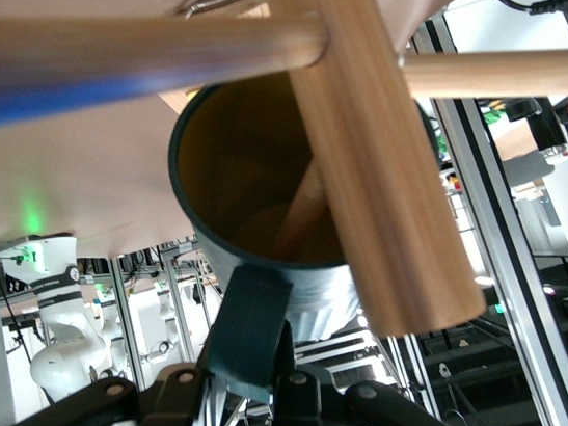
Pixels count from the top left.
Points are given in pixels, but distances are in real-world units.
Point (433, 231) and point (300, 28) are 1.9 inches apart.
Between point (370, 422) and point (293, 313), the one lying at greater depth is point (293, 313).
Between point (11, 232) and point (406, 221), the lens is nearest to point (406, 221).
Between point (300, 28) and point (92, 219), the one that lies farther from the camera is point (92, 219).
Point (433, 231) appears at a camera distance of 3.1 inches.
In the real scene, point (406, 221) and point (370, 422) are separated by 2.2 inches, point to point.
